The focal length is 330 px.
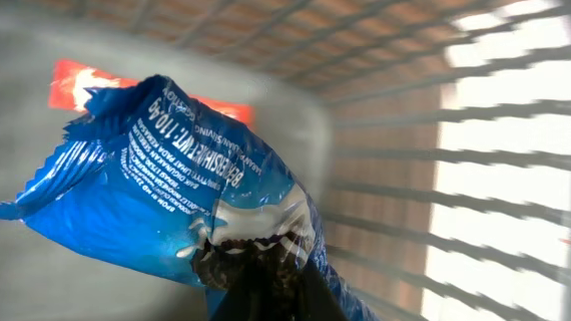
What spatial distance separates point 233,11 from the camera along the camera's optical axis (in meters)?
0.23

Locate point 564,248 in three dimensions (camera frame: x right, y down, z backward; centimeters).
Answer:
(18.0, 5.7, -21.4)

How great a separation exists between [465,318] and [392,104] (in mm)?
188

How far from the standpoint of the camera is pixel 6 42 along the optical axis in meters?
0.21

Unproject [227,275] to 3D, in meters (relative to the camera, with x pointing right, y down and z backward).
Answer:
(-0.014, 0.028, -0.078)

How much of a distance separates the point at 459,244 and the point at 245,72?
235 millimetres

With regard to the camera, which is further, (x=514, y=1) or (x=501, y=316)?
(x=501, y=316)

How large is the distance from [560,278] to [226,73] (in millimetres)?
291

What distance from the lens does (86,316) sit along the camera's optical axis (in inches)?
8.78

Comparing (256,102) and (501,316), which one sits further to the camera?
(256,102)

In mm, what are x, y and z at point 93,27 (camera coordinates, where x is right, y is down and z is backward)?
(-142, -98, -234)

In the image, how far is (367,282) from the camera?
0.31 m

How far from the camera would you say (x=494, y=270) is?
0.785 ft

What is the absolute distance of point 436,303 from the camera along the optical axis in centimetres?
26.4

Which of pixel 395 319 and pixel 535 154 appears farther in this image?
pixel 395 319

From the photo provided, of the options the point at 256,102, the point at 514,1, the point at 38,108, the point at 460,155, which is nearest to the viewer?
the point at 514,1

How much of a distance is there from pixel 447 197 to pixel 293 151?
150mm

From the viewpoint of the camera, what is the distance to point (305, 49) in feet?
0.91

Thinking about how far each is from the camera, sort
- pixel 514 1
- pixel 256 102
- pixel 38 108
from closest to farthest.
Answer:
pixel 514 1 → pixel 38 108 → pixel 256 102

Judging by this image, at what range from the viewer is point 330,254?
1.159 ft

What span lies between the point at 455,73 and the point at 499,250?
13.7cm

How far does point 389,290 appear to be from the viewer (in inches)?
11.62

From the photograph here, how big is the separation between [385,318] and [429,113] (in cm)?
18.6
